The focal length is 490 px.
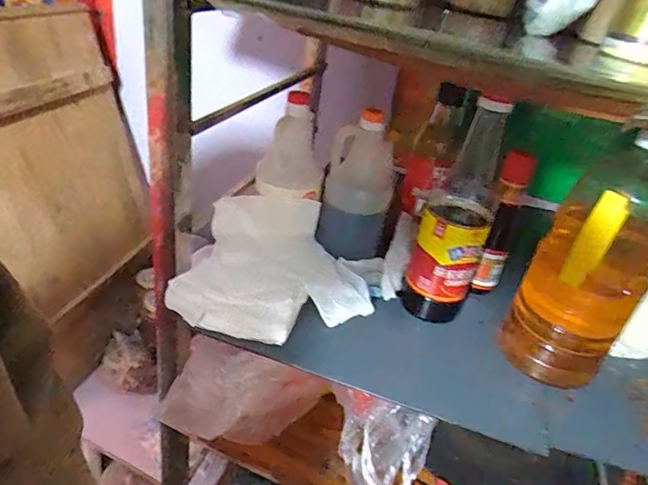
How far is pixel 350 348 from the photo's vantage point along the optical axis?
56.1 centimetres

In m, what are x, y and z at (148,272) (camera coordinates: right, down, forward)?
(-0.367, 0.064, 1.028)

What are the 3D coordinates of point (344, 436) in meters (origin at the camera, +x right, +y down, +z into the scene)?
(0.034, 0.316, 0.799)

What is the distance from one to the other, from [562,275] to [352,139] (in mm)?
273

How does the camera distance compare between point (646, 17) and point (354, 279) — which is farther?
point (354, 279)

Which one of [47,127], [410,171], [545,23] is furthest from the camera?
[47,127]

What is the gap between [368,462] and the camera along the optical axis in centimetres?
70.4

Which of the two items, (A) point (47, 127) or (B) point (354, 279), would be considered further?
(A) point (47, 127)

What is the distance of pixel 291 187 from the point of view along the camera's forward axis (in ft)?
2.024

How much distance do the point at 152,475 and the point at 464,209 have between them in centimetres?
71.0

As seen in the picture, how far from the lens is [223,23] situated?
96.1cm

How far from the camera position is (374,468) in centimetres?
70.5

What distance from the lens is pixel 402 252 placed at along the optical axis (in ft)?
2.039

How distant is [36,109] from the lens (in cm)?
85.7

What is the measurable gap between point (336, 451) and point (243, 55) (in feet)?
2.499

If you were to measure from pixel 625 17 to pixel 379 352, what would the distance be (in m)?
0.404

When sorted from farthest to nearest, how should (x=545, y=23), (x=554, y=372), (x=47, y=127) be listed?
(x=47, y=127)
(x=554, y=372)
(x=545, y=23)

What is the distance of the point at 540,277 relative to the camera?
51.2 centimetres

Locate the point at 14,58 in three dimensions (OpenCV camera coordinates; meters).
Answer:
(-0.533, -0.316, 0.844)

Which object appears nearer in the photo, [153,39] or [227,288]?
[153,39]

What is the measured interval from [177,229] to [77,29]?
0.661 metres

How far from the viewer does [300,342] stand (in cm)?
54.7

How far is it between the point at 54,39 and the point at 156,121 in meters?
0.607
